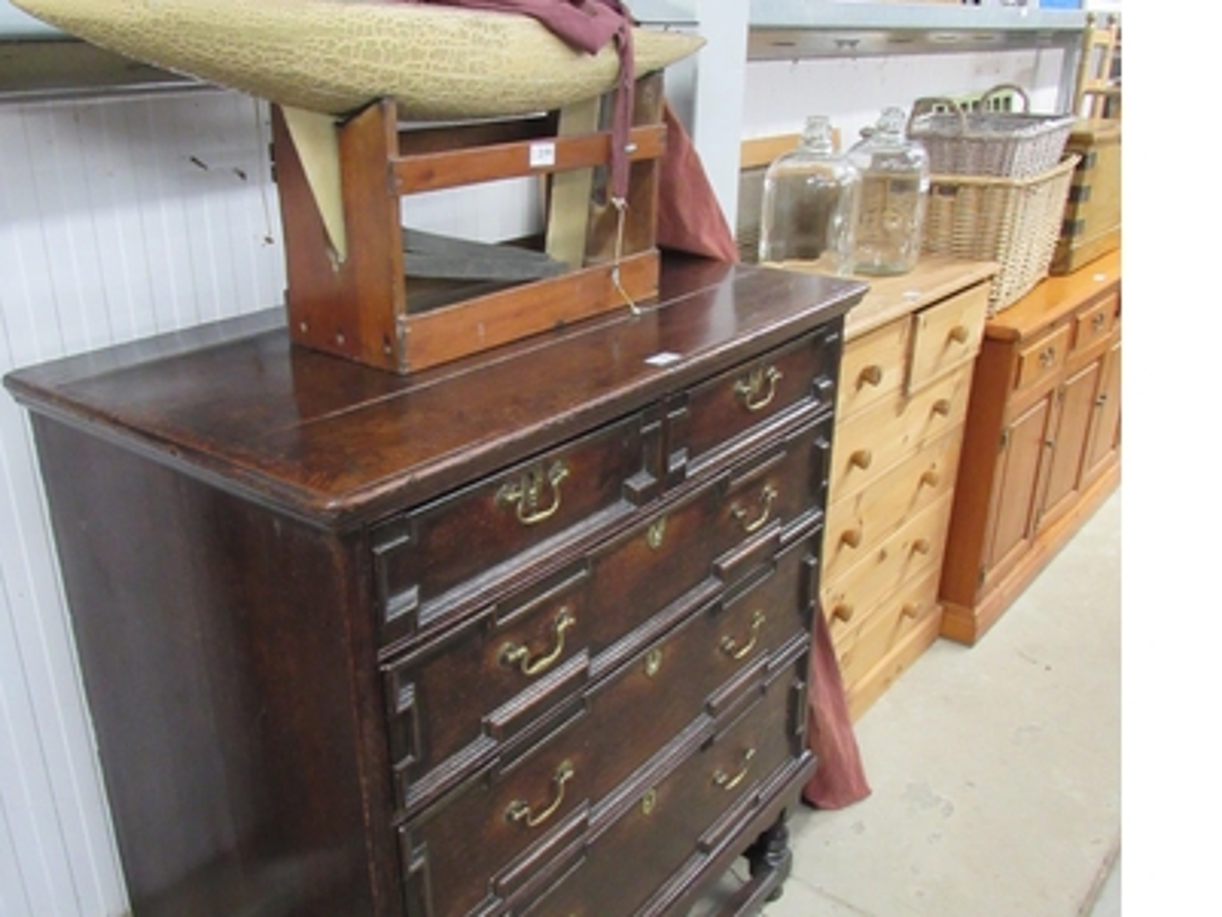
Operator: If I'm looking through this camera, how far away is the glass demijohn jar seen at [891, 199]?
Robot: 270.4 cm
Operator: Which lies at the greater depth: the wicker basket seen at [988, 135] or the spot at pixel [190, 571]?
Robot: the wicker basket seen at [988, 135]
